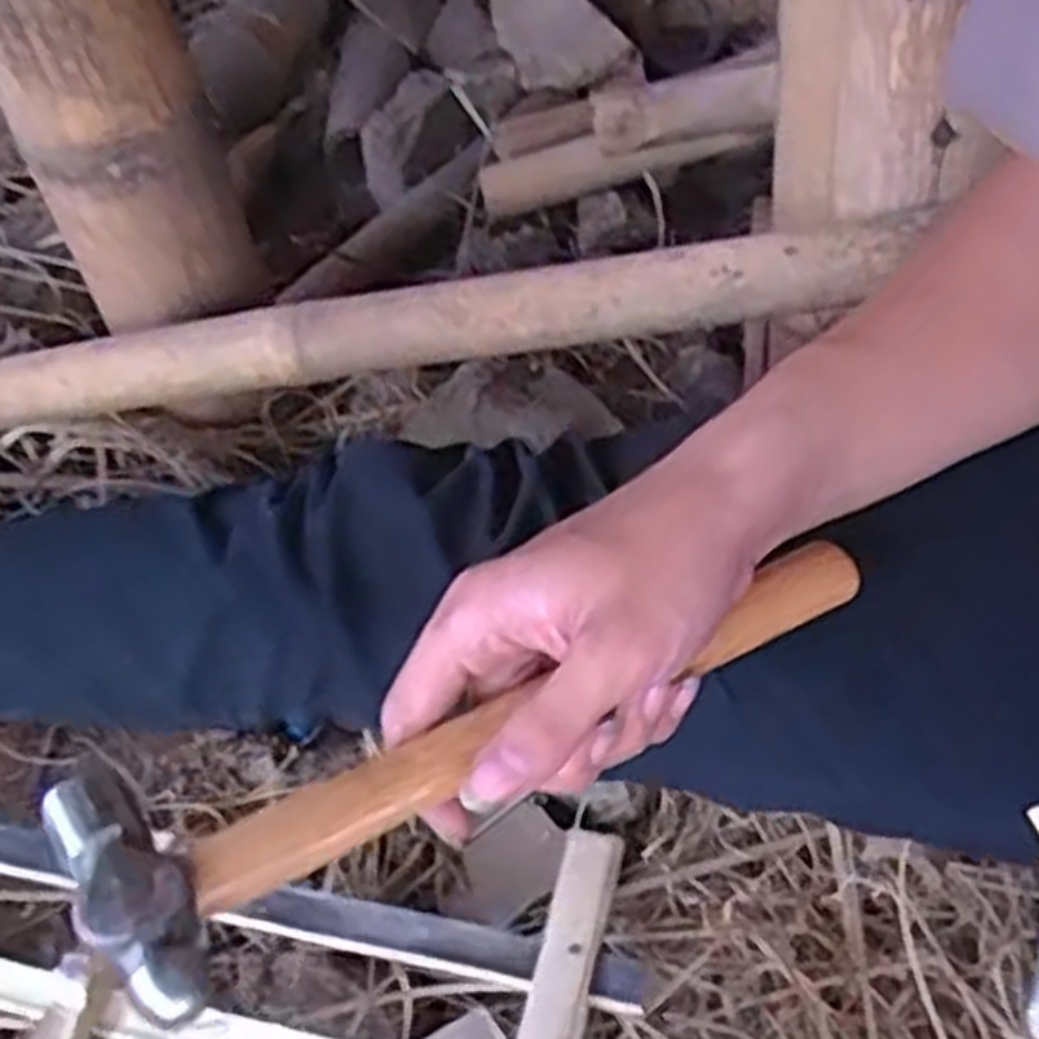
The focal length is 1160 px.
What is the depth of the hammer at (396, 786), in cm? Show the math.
Opposite edges: (128, 992), (833, 544)
Actual span parallel to the image plane: about 26.1 cm
Span in the image = sqrt((833 - 128)^2 + (992 - 544)^2) = 835 px
Depth = focal length * actual span / span in the image = 1160 * 26.1 / 835 = 36.3 cm
